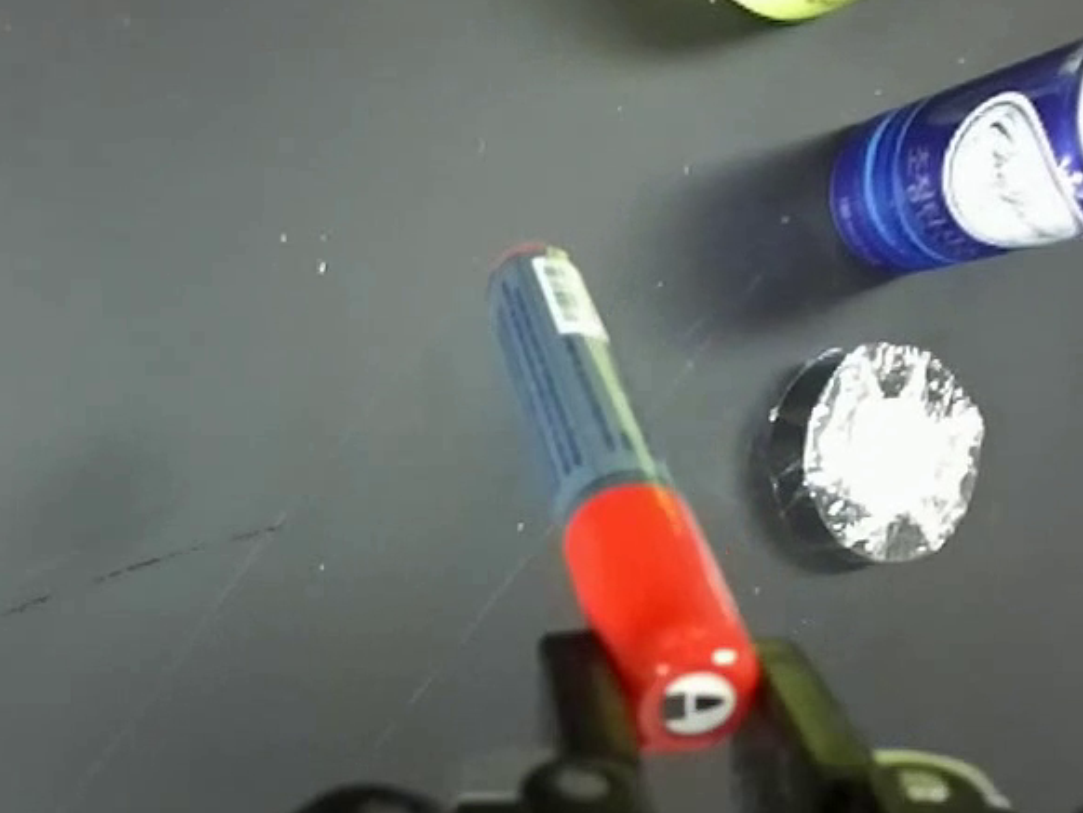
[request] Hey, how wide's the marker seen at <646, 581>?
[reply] My estimate is 0.6 inches.
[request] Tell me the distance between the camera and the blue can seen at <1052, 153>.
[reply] Estimated at 14.3 inches.
